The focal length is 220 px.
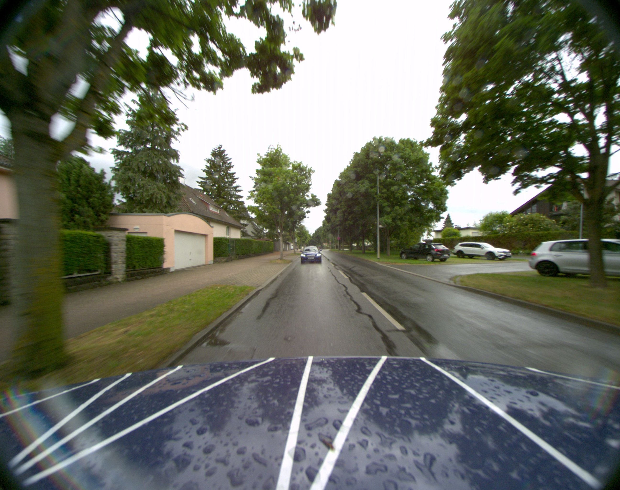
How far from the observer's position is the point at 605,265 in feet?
19.5

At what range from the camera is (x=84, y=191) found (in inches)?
386

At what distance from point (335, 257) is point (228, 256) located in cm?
1156

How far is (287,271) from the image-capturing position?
14000 mm

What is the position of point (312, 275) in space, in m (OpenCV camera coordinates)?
(0.10, 1.48, 11.48)

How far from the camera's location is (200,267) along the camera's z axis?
15064 mm

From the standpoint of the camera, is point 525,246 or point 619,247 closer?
point 619,247

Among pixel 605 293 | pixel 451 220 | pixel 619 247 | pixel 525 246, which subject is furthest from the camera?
pixel 451 220

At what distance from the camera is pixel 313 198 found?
59.0 feet

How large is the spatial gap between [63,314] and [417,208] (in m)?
21.9

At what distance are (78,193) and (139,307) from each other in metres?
8.03

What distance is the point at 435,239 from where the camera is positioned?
43582mm

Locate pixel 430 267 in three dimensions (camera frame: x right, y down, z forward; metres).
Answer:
(7.19, 1.22, 13.16)

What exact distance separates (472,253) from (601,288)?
57.4ft

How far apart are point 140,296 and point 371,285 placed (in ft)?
25.6

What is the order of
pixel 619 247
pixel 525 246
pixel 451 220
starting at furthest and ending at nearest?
pixel 451 220 > pixel 525 246 > pixel 619 247

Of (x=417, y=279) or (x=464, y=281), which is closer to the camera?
(x=464, y=281)

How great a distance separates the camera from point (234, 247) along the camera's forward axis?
20951 millimetres

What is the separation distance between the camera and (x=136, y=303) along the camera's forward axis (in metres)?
5.97

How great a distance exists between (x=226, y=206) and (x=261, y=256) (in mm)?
18634

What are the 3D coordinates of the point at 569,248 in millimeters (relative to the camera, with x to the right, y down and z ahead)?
(10776, 51, 9069)

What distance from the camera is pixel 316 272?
12252mm

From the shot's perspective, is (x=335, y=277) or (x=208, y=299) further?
(x=335, y=277)
